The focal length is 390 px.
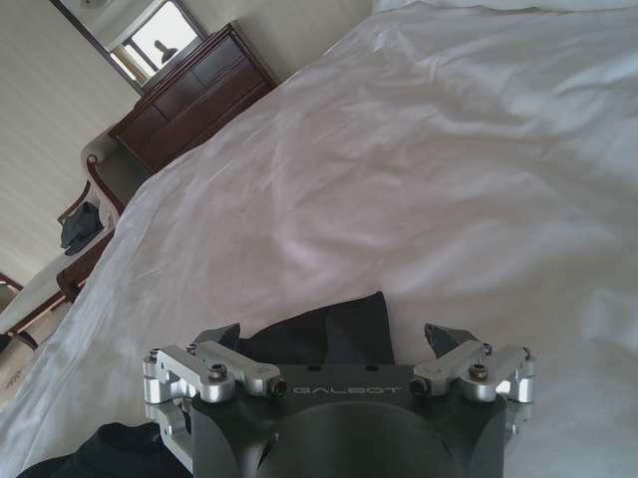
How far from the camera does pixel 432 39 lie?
26.00 inches

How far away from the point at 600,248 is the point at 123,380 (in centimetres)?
51.1

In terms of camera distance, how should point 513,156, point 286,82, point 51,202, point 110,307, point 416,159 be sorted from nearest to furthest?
point 513,156
point 416,159
point 110,307
point 286,82
point 51,202

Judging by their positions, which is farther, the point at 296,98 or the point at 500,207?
the point at 296,98

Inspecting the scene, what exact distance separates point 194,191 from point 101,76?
8.782ft

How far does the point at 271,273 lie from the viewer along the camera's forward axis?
0.46 metres

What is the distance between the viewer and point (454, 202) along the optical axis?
35.1 centimetres

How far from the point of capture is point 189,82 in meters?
2.61

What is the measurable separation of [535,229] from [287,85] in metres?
1.12

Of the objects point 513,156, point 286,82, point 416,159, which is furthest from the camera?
point 286,82

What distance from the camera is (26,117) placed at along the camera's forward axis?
3034 mm

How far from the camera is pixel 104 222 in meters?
2.99

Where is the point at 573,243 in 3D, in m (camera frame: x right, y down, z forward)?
(0.170, 0.001, 0.253)

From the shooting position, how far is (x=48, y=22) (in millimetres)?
2732

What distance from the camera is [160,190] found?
1.19m

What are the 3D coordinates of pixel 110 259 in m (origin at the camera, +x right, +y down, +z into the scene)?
(-0.542, 0.046, 1.032)

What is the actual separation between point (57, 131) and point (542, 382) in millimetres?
3769

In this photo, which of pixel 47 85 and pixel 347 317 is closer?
pixel 347 317

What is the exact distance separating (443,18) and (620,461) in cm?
76.5

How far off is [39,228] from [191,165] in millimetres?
3176

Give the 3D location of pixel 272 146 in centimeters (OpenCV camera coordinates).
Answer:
(-8.3, -19.1, 78.0)

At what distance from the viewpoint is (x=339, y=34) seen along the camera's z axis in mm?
2955

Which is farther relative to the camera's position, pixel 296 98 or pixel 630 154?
pixel 296 98
